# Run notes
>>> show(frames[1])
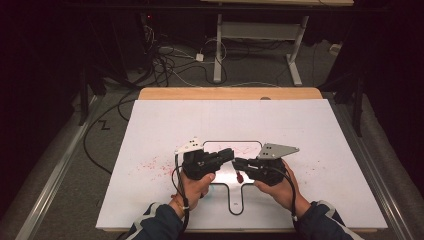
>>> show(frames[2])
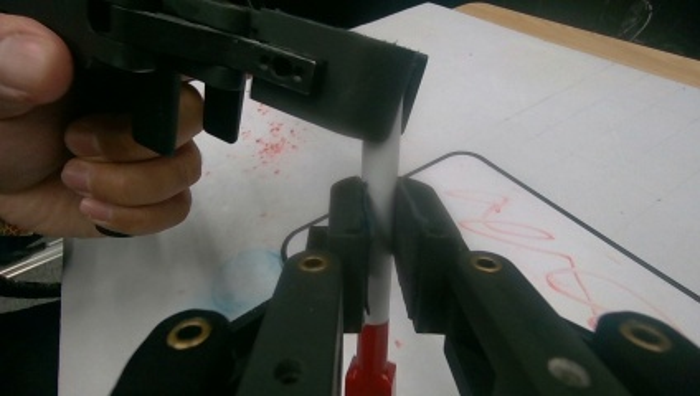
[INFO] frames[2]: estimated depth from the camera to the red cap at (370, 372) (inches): 4.2
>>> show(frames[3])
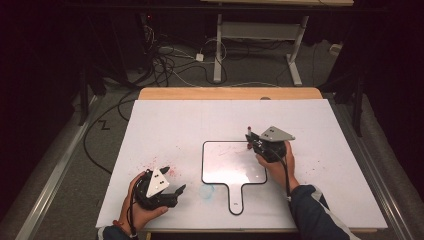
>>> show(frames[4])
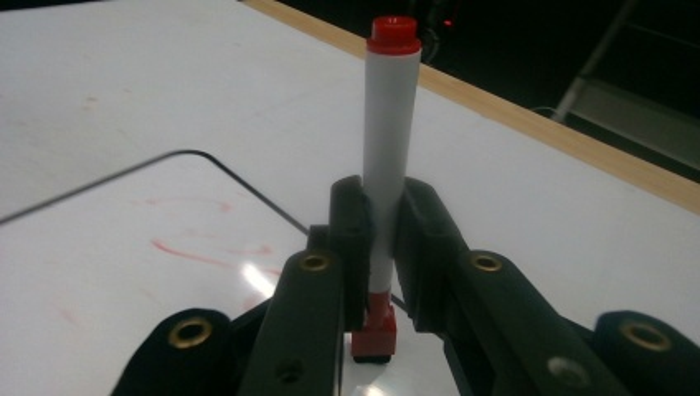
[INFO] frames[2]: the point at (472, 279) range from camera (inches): 2.6
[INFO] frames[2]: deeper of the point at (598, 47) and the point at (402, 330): point at (598, 47)
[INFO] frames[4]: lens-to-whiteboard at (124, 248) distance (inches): 6.4
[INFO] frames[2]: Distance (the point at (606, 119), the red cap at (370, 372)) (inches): 11.5
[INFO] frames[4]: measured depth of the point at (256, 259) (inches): 6.6
